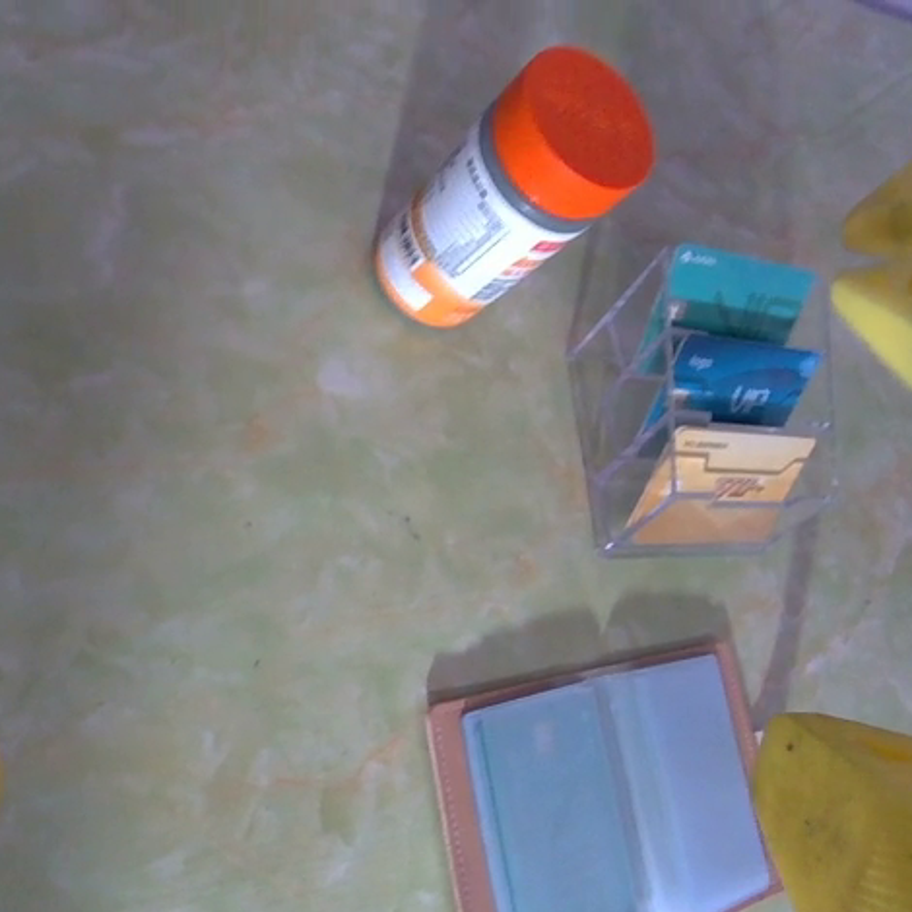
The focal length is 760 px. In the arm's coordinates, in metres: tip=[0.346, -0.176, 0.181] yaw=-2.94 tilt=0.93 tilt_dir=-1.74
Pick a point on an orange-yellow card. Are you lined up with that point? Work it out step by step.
Orange-yellow card: pixel (718, 476)
Where the gripper would land if it went straight down: (143, 714)
Gap right in the picture: about 0.231 m
Gap up in the picture: about 0.103 m
Picture right, in the arm's axes = (cos(yaw), sin(yaw)) = (cos(-2.94), sin(-2.94)) = (-0.980, -0.200)
Picture up, in the arm's axes = (-sin(yaw), cos(yaw)) = (0.200, -0.980)
Move = gap right * picture right + gap up * picture up = 0.231 * (-0.980, -0.200) + 0.103 * (0.200, -0.980) = (-0.206, -0.147) m
Goal = tip + move = (0.346, -0.176) + (-0.206, -0.147) = (0.140, -0.323) m
Distance to move = sqrt((-0.206)^2 + (-0.147)^2) = 0.253 m
Lined up (within 0.02 m)? 0.253 >= 0.02, so no
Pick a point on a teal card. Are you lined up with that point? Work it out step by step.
Teal card: pixel (738, 295)
Where the gripper would land if it went straight down: (143, 714)
Gap right in the picture: about 0.223 m
Gap up in the picture: about 0.175 m
Picture right, in the arm's axes = (cos(yaw), sin(yaw)) = (cos(-2.94), sin(-2.94)) = (-0.980, -0.200)
Picture up, in the arm's axes = (-sin(yaw), cos(yaw)) = (0.200, -0.980)
Move = gap right * picture right + gap up * picture up = 0.223 * (-0.980, -0.200) + 0.175 * (0.200, -0.980) = (-0.184, -0.216) m
Goal = tip + move = (0.346, -0.176) + (-0.184, -0.216) = (0.162, -0.392) m
Distance to move = sqrt((-0.184)^2 + (-0.216)^2) = 0.284 m
Lined up (within 0.02 m)? 0.284 >= 0.02, so no
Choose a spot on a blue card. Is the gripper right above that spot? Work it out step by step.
Blue card: pixel (744, 375)
Where the gripper would land if it went straight down: (143, 714)
Gap right in the picture: about 0.233 m
Gap up in the picture: about 0.144 m
Picture right, in the arm's axes = (cos(yaw), sin(yaw)) = (cos(-2.94), sin(-2.94)) = (-0.980, -0.200)
Picture up, in the arm's axes = (-sin(yaw), cos(yaw)) = (0.200, -0.980)
Move = gap right * picture right + gap up * picture up = 0.233 * (-0.980, -0.200) + 0.144 * (0.200, -0.980) = (-0.200, -0.188) m
Goal = tip + move = (0.346, -0.176) + (-0.200, -0.188) = (0.146, -0.364) m
Distance to move = sqrt((-0.200)^2 + (-0.188)^2) = 0.274 m
Lined up (within 0.02 m)? 0.274 >= 0.02, so no
